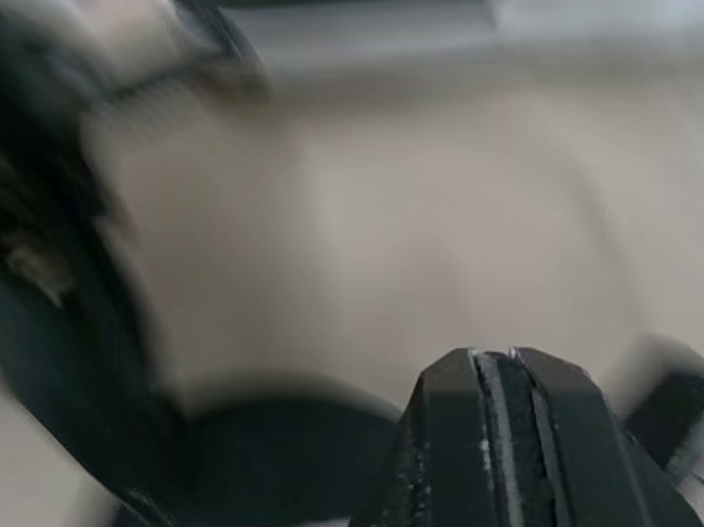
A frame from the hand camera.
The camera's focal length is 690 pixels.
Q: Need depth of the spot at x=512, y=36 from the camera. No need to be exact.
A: From the viewpoint of this photo, the spot at x=512, y=36 is 26 centimetres away.
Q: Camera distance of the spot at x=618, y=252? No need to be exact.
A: The estimated depth of the spot at x=618, y=252 from the camera is 23 centimetres.
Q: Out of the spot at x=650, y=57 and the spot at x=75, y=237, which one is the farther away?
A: Of the spot at x=650, y=57 and the spot at x=75, y=237, the one sitting further away is the spot at x=650, y=57.
